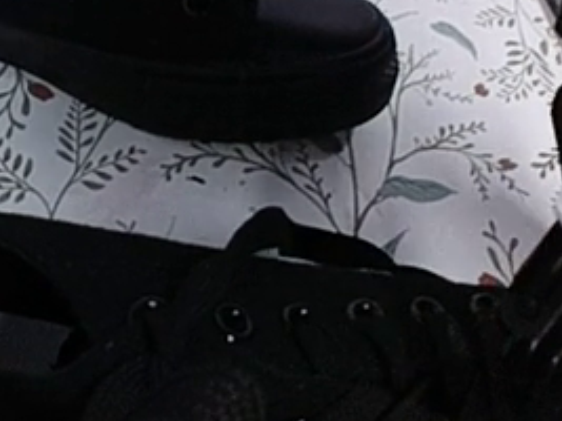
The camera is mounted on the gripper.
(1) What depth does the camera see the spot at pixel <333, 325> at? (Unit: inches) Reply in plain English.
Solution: In camera coordinates, the spot at pixel <333, 325> has a depth of 5.8 in.
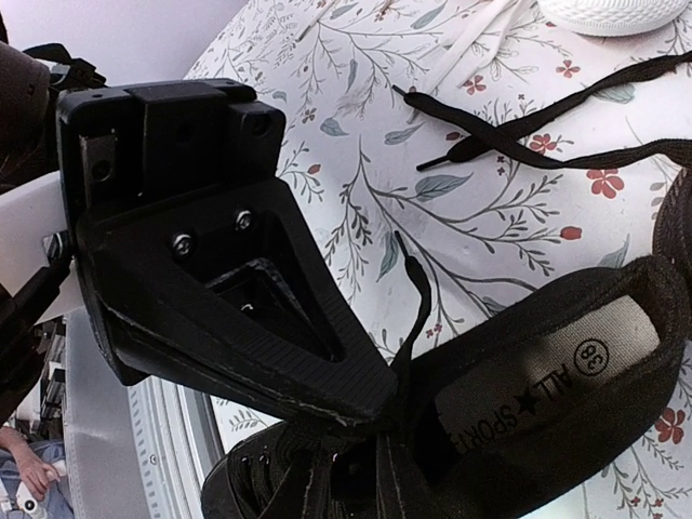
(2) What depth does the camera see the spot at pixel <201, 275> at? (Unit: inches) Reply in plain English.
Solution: In camera coordinates, the spot at pixel <201, 275> has a depth of 3.8 in.
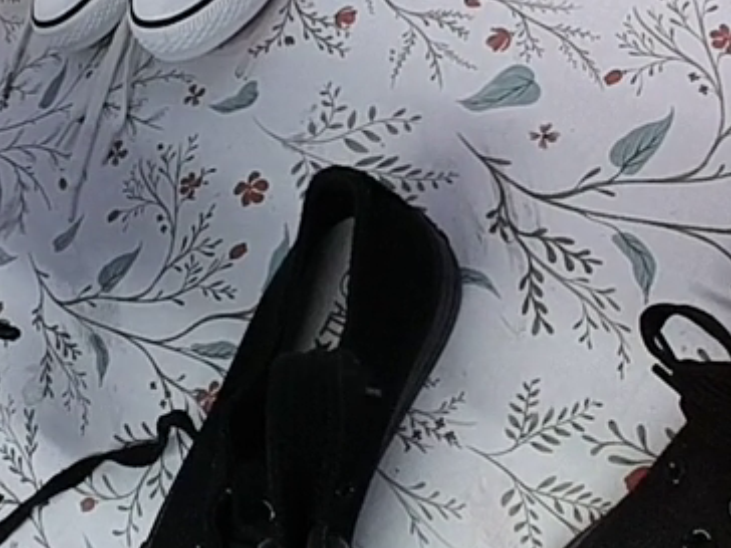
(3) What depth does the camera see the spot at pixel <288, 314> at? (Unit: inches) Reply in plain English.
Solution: In camera coordinates, the spot at pixel <288, 314> has a depth of 9.4 in.
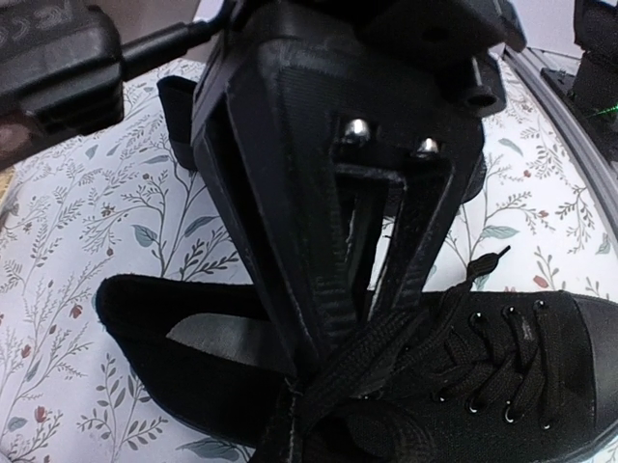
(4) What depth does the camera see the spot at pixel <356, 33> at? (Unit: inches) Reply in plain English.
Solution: In camera coordinates, the spot at pixel <356, 33> has a depth of 2.4 in.
